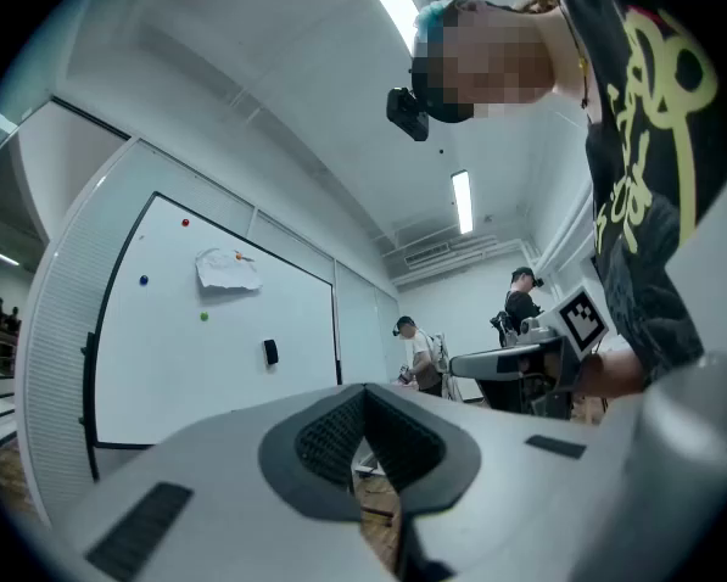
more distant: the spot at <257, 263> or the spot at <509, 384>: spot at <257, 263>
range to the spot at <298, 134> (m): 1.68
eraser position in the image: <270, 352>
